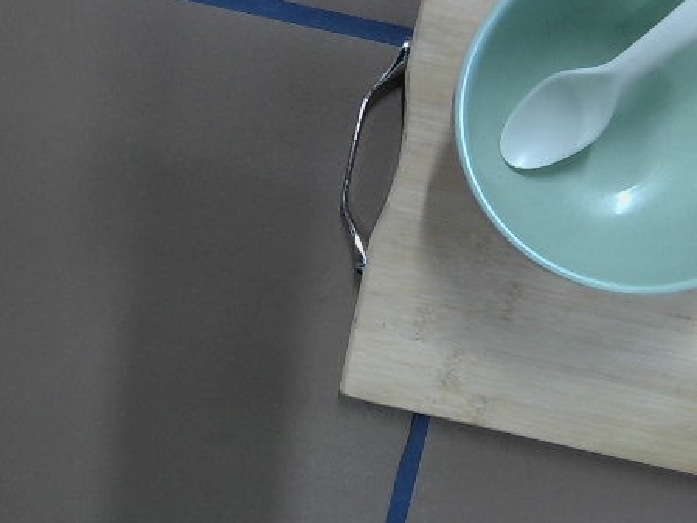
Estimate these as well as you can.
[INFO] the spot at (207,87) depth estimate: 35.7 cm
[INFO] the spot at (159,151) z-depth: 36.0 cm
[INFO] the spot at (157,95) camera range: 35.8 cm
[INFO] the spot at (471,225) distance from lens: 34.6 cm
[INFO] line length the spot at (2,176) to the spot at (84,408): 12.6 cm
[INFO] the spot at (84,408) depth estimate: 37.1 cm
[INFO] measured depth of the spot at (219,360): 36.6 cm
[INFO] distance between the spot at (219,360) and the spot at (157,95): 13.8 cm
